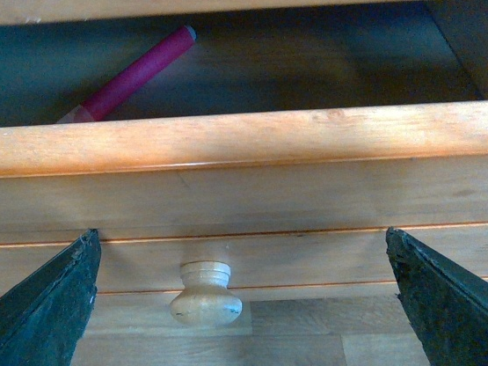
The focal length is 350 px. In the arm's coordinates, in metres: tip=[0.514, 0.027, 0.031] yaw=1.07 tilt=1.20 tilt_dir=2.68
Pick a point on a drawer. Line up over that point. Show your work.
Drawer: at (210, 142)
Where the gripper would land: (238, 237)
Gap right in the image ~ -0.004 m
Gap up in the image ~ 0.001 m
Image right, in the arm's axes = (cos(yaw), sin(yaw)) = (cos(1.07), sin(1.07)) = (0.480, 0.877)
Image up, in the arm's axes = (-sin(yaw), cos(yaw)) = (-0.877, 0.480)
Move = gap right * image right + gap up * image up = -0.004 * (0.480, 0.877) + 0.001 * (-0.877, 0.480) = (-0.003, -0.003) m
New position = tip + move = (0.514, 0.027) + (-0.003, -0.003) = (0.511, 0.024) m
Distance to move = sqrt((-0.003)**2 + (-0.003)**2) = 0.004 m
Lined up before moving (within 0.02 m)? 0.004 < 0.02, so yes
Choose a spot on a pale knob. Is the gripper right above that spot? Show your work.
Pale knob: at (206, 293)
Where the gripper would land: (238, 237)
Gap right in the image ~ -0.010 m
Gap up in the image ~ -0.011 m
Image right, in the arm's axes = (cos(yaw), sin(yaw)) = (cos(1.07), sin(1.07)) = (0.480, 0.877)
Image up, in the arm's axes = (-sin(yaw), cos(yaw)) = (-0.877, 0.480)
Move = gap right * image right + gap up * image up = -0.010 * (0.480, 0.877) + (-0.011) * (-0.877, 0.480) = (0.005, -0.014) m
New position = tip + move = (0.514, 0.027) + (0.005, -0.014) = (0.519, 0.013) m
Distance to move = sqrt(0.005**2 + (-0.014)**2) = 0.015 m
Lined up (within 0.02 m)? 0.015 < 0.02, so yes
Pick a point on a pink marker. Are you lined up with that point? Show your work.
Pink marker: at (135, 74)
Where the gripper would land: (238, 237)
Gap right in the image ~ -0.059 m
Gap up in the image ~ 0.132 m
Image right, in the arm's axes = (cos(yaw), sin(yaw)) = (cos(1.07), sin(1.07)) = (0.480, 0.877)
Image up, in the arm's axes = (-sin(yaw), cos(yaw)) = (-0.877, 0.480)
Move = gap right * image right + gap up * image up = -0.059 * (0.480, 0.877) + 0.132 * (-0.877, 0.480) = (-0.144, 0.012) m
New position = tip + move = (0.514, 0.027) + (-0.144, 0.012) = (0.370, 0.039) m
Distance to move = sqrt((-0.144)**2 + 0.012**2) = 0.144 m
Lined up (within 0.02 m)? 0.144 >= 0.02, so no
